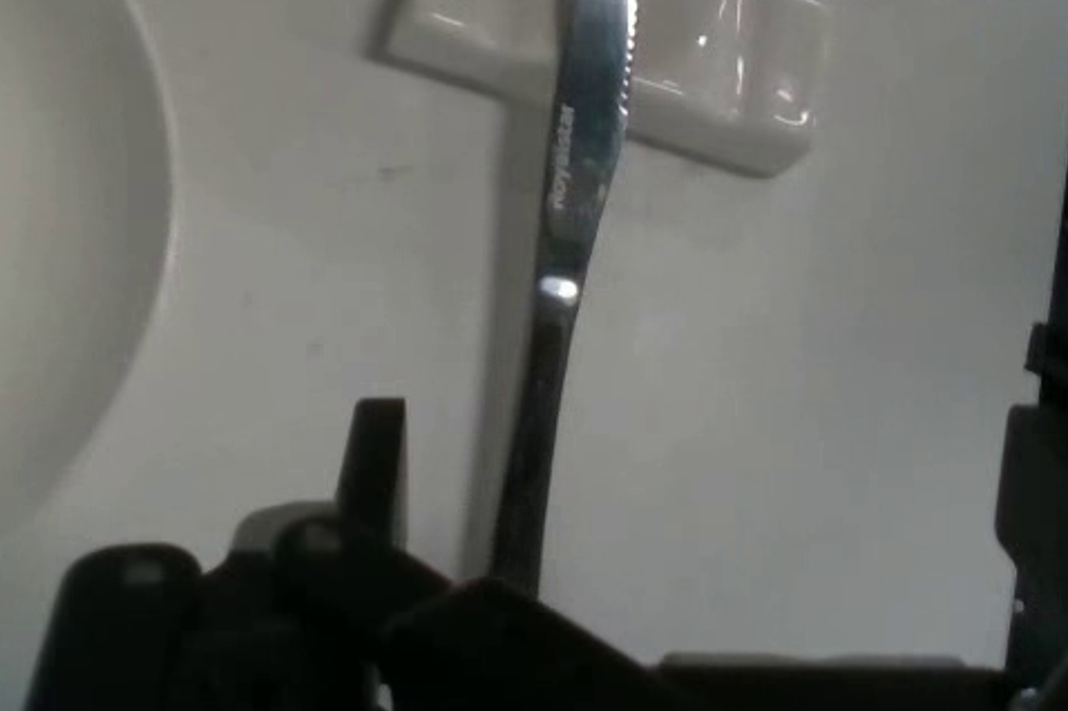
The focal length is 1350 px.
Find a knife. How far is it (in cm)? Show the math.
Location: (595, 61)
Edges: (542, 205), (602, 213)
Apparent span = √((602 − 542)² + (213 − 205)²) = 61 px
Actual span ≈ 1.4 cm
Distance from the camera = focal length × actual span / apparent span = 1350 × 1.4 / 61 = 31.0 cm
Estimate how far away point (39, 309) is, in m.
0.288
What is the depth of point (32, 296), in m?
0.289
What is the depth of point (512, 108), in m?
0.328
